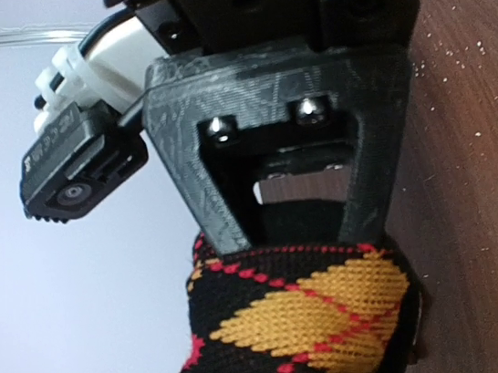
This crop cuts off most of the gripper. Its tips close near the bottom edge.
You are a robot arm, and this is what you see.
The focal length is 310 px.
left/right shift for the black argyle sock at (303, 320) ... 0.3cm right
